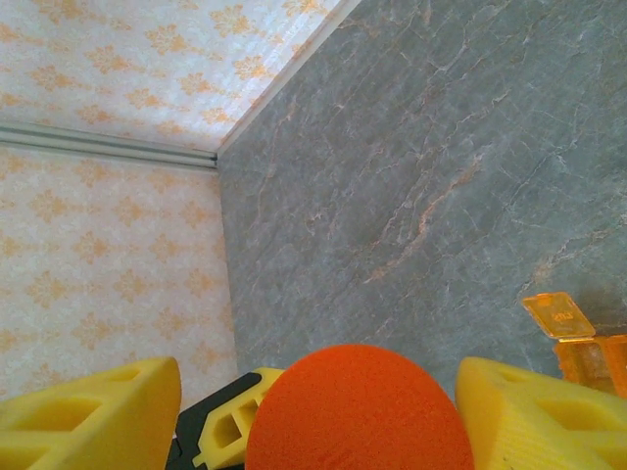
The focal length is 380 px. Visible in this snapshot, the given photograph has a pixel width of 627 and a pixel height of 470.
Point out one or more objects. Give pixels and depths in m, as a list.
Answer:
- orange-red cap [358,411]: 0.088 m

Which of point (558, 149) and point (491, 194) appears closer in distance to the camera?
point (558, 149)

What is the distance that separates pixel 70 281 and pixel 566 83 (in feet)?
2.352

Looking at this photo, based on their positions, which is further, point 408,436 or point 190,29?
point 190,29

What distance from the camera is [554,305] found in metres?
0.232

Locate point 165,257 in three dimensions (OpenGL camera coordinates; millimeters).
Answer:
(-293, -49, -735)

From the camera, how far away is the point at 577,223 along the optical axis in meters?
0.260

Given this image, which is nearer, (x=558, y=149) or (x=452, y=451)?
(x=452, y=451)

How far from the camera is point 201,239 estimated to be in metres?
0.787

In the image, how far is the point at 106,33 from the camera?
0.488 meters

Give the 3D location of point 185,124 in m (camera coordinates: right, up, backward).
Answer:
(-0.246, 0.200, -0.713)

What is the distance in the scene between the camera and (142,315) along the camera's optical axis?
2.240ft

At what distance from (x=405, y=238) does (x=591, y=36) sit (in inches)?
8.30

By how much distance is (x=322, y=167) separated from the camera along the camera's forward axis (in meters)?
0.493

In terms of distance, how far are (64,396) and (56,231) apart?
69.4 cm

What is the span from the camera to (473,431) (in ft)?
0.279

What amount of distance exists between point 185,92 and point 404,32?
38.4cm

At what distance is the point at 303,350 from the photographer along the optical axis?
51.8 centimetres
